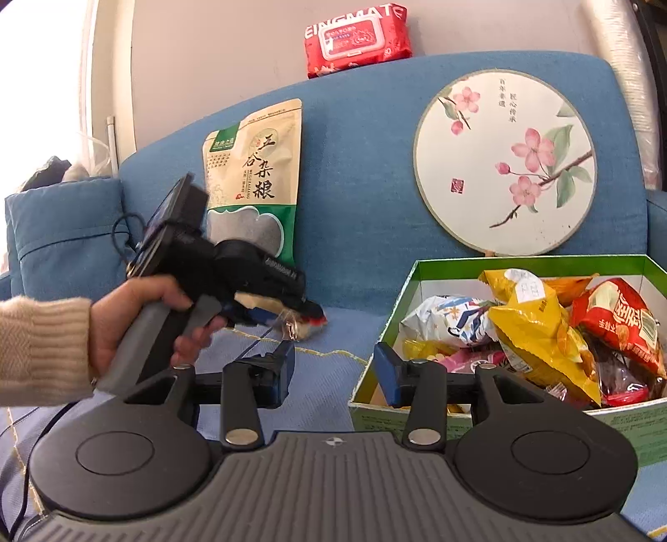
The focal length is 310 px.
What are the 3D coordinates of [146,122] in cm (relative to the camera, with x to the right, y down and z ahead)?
(-51.0, -40.1, 64.6)

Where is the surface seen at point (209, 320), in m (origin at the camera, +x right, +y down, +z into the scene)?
(-0.103, 0.038, 0.235)

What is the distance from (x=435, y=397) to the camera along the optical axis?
73mm

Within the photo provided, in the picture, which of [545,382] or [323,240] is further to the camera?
[323,240]

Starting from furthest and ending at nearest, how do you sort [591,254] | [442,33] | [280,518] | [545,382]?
[442,33] → [591,254] → [545,382] → [280,518]

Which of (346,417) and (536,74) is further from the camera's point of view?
(536,74)

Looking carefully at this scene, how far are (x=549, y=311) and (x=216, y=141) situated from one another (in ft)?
1.57

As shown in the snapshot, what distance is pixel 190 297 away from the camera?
22.4cm

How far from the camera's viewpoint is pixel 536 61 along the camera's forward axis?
0.26 metres

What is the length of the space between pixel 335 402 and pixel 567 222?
0.927 feet

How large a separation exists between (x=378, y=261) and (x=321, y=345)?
0.12m

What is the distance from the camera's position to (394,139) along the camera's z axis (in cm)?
34.7

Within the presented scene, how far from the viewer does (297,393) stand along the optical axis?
0.25 m

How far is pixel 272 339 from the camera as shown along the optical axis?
1.127 ft

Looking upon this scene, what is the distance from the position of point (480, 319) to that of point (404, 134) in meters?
0.24

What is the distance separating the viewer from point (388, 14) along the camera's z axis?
12.77 inches

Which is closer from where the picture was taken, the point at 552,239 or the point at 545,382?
the point at 545,382

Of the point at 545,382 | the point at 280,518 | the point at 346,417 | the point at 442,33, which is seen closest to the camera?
the point at 280,518

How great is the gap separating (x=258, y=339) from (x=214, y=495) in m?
0.32

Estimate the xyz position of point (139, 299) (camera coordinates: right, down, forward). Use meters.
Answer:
(-0.136, 0.018, 0.183)

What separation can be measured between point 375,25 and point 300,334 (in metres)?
0.43

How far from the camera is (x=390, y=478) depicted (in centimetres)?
4.5

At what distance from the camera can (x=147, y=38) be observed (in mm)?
562
